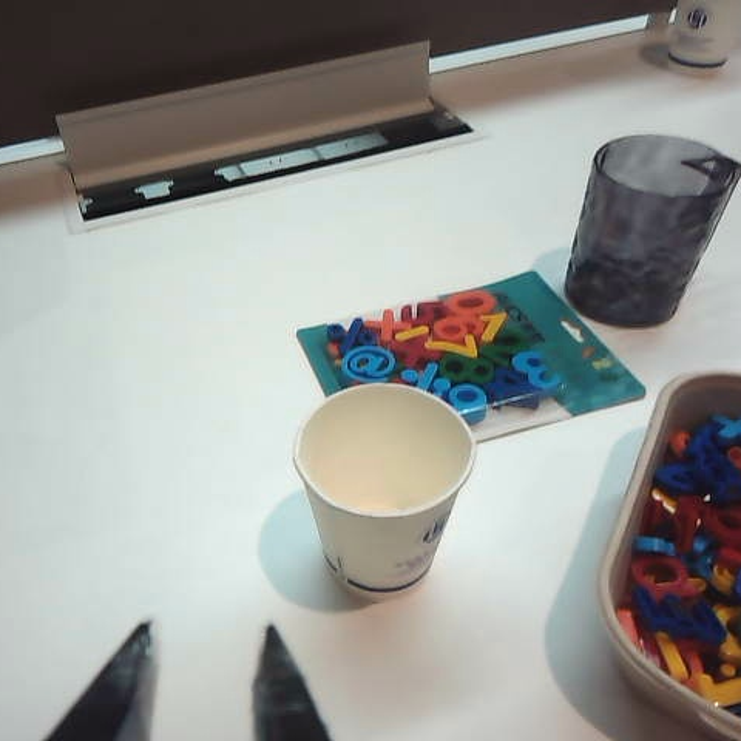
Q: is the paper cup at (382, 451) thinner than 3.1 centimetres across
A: no
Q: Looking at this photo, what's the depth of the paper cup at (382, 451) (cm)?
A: around 34.1 centimetres
